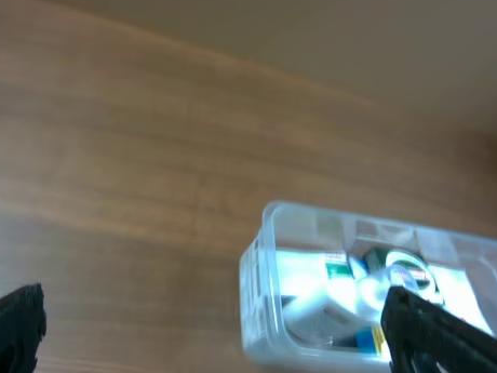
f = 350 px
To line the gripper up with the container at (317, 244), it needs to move 108 millimetres to the right.
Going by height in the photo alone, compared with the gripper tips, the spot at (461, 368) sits lower.
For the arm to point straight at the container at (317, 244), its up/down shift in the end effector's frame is 157 millimetres down.
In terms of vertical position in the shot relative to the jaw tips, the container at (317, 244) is further up.
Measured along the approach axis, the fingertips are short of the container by 238 millimetres.
